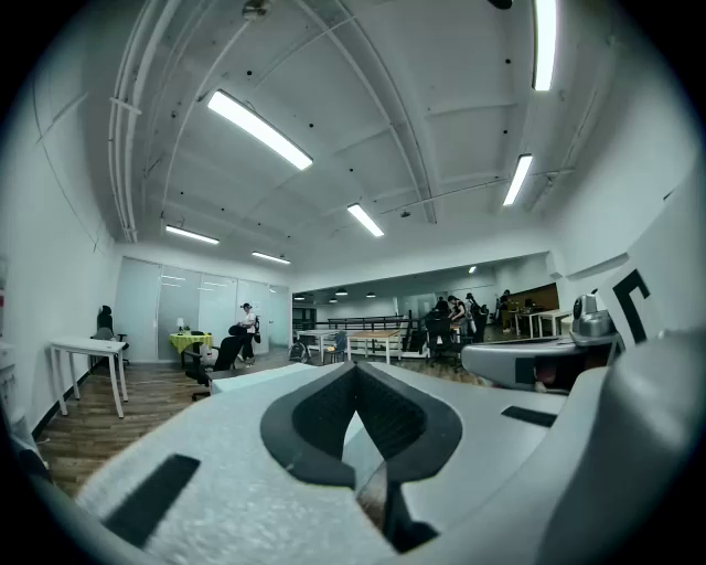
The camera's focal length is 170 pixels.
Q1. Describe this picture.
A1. A fisheye view past a gripper with dark jaws shows a large white room with tables, office chairs, a wooden floor and several people in the background.

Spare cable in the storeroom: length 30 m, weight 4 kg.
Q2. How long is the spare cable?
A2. 30 m long

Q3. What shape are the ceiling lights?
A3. The ceiling lights are long, narrow rectangles.

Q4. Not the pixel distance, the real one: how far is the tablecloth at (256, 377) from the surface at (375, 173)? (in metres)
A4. 3.37

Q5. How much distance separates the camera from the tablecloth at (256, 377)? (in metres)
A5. 1.02

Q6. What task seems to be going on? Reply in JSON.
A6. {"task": "unclear", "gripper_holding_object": false, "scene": "people standing around a large room with tables"}

